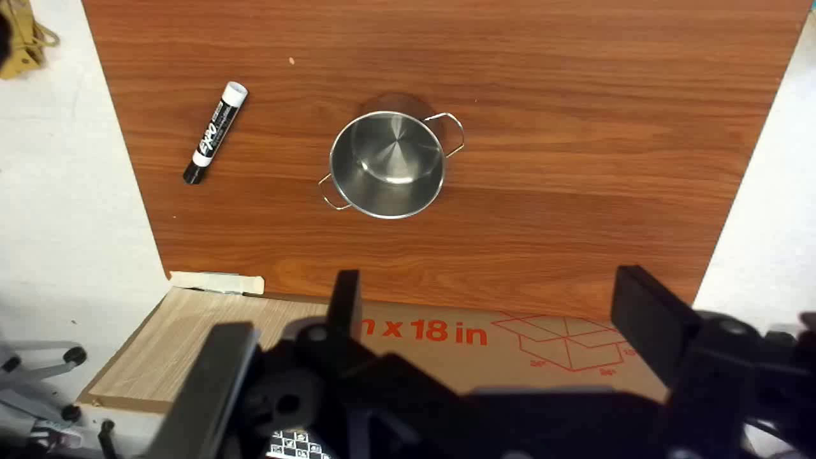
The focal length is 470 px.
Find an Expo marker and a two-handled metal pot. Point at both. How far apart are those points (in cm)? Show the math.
Expo marker: at (216, 134), depth: about 44.5 cm
Two-handled metal pot: at (389, 167), depth: about 43.9 cm
Offset across the image: about 16.7 cm
Depth offset = 44.5 - 43.9 = 0.6 cm
Total distance = sqrt(offset across the image^2 + depth offset^2) = sqrt(16.7^2 + 0.6^2) = 16.7 cm
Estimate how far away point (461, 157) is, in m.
0.440
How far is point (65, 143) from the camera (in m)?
1.381
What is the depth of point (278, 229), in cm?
50.8
